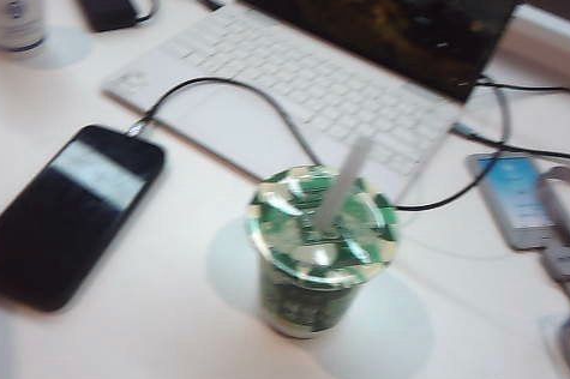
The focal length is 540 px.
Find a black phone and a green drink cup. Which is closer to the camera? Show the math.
Black phone: pixel (40, 248), depth ~ 38.5 cm
Green drink cup: pixel (315, 269), depth ~ 29.5 cm
Compare the depths: 29.5 < 38.5
Closer to the camera: green drink cup
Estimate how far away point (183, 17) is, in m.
0.622
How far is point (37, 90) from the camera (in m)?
0.513
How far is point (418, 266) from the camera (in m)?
0.422
